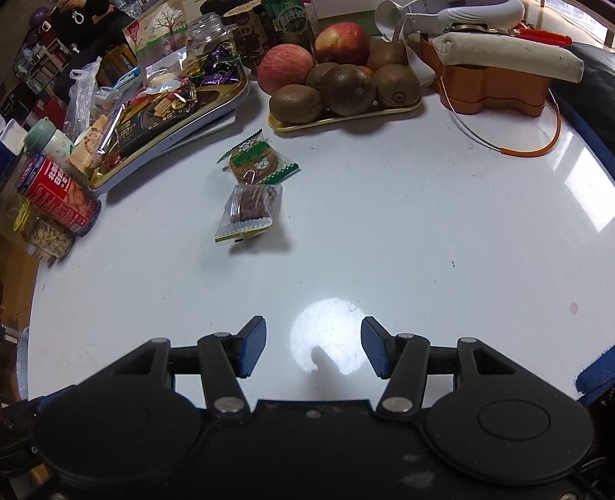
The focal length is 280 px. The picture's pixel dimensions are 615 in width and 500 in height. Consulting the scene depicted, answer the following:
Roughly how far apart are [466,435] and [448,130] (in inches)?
12.38

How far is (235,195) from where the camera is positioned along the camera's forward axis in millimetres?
255

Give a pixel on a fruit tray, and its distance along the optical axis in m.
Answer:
(346, 117), 0.299 m

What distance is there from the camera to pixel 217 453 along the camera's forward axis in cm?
4.1

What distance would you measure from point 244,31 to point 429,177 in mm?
344

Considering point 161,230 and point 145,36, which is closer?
point 161,230

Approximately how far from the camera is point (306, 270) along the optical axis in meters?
0.248

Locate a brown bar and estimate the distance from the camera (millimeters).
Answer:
[250,210], 244 millimeters

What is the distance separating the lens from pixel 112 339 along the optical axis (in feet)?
0.892

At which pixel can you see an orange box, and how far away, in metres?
(496, 90), 0.250 metres

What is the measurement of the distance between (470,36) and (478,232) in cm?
21.0

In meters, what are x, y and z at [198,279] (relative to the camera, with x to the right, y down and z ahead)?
(-0.118, 0.027, 0.274)

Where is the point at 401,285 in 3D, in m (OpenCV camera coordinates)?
(0.069, 0.027, 0.222)

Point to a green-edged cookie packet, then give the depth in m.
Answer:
[258,162], 0.290 m

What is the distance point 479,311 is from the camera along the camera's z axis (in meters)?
0.196

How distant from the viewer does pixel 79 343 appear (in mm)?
285

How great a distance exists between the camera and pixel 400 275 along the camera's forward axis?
0.226 meters

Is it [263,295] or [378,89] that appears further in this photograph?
[378,89]

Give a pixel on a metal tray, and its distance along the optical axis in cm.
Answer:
[169, 142], 34.3 cm

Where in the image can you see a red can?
(58, 194)

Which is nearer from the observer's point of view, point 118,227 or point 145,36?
point 118,227

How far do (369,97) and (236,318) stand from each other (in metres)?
0.253

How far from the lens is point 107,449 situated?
33 millimetres
